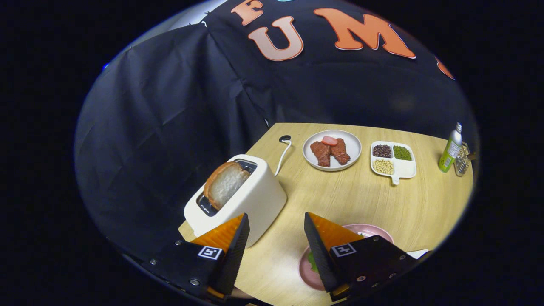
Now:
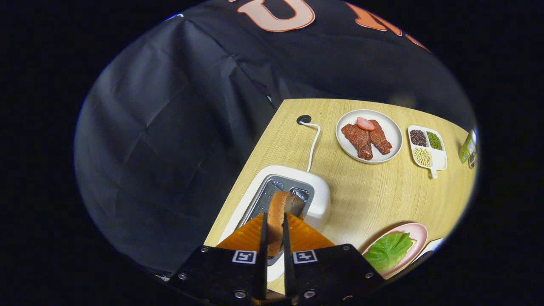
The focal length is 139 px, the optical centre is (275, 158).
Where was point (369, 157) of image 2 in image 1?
[327, 165]
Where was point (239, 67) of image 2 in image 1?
[245, 91]
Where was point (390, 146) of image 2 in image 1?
[348, 157]
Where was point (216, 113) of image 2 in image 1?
[220, 128]
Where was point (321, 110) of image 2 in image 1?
[300, 132]
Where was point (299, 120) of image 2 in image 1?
[281, 139]
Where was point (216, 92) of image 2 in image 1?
[223, 110]
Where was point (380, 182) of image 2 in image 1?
[334, 186]
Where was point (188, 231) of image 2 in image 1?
[170, 223]
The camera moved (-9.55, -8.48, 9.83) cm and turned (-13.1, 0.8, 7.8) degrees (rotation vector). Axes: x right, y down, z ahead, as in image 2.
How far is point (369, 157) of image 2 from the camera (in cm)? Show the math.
Match in image 1: (327, 165)
Lens distortion: too large to triangulate
Depth ~ 29.9 cm
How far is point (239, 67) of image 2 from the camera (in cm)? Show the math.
Match in image 1: (245, 91)
Lens distortion: too large to triangulate
Depth ~ 59.9 cm
